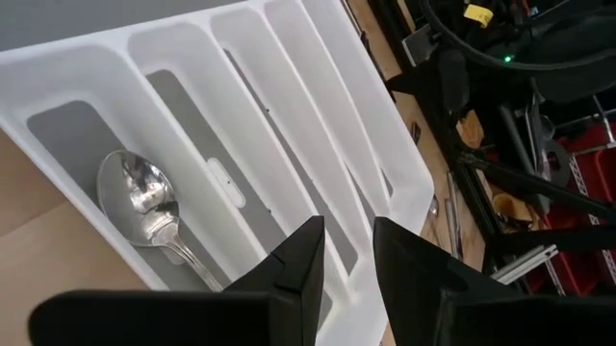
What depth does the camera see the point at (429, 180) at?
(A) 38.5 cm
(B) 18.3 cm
A
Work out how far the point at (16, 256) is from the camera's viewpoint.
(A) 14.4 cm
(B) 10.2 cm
A
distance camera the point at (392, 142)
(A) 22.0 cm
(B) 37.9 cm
B
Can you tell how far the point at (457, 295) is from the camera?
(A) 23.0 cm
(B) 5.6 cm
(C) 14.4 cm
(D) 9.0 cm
B
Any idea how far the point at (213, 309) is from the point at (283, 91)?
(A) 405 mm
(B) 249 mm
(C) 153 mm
B
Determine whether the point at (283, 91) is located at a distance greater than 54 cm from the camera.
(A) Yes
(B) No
B
